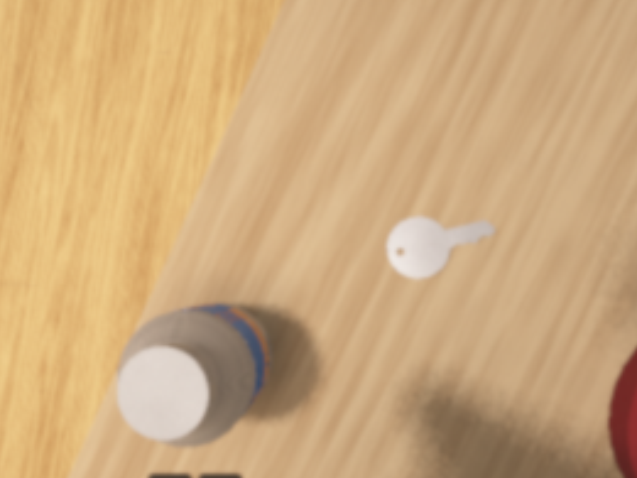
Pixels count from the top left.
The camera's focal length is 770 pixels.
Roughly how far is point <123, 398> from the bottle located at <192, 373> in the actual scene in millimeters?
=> 24 millimeters
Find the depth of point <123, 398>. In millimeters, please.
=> 240 millimeters
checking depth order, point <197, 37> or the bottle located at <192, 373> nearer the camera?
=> the bottle located at <192, 373>
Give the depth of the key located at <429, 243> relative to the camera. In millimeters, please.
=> 340 millimeters
